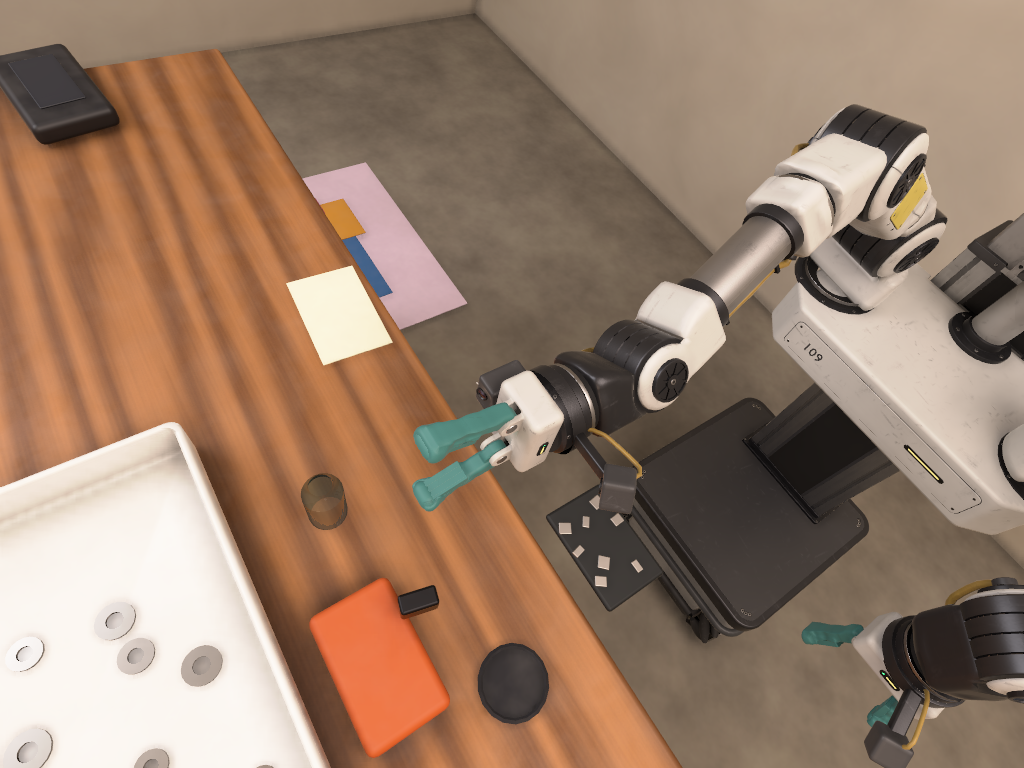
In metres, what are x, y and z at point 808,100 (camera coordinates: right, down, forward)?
(0.815, -0.779, 1.602)

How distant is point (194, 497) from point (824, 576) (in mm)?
1501

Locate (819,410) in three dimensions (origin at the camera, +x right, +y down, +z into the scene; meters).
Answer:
(0.623, 0.054, 1.180)

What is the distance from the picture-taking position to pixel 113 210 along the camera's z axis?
78.3 centimetres

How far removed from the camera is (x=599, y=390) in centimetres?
42.7

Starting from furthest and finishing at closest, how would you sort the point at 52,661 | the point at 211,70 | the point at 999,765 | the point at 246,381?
the point at 999,765 → the point at 211,70 → the point at 246,381 → the point at 52,661

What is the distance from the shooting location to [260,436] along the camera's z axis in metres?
0.650

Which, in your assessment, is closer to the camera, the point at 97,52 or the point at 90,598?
the point at 90,598

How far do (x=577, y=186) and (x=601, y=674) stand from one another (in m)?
1.899

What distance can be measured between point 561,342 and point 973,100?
1118 millimetres

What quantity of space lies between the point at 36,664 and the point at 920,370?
1047 mm

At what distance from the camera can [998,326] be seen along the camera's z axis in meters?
0.801

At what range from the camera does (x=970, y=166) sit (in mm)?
1354

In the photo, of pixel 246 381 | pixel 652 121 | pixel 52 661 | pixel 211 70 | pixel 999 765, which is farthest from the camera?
pixel 652 121

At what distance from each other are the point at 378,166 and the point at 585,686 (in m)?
1.900

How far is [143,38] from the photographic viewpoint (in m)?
2.070

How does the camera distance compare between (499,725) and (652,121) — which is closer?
(499,725)

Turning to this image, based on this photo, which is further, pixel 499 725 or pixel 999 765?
pixel 999 765

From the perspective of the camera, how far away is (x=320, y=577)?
0.583 metres

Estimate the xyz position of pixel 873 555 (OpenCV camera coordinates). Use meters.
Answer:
(0.968, 0.459, 1.561)

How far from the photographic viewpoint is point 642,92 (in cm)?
207.2

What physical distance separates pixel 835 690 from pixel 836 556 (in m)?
0.354

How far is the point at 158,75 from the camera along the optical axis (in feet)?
3.093
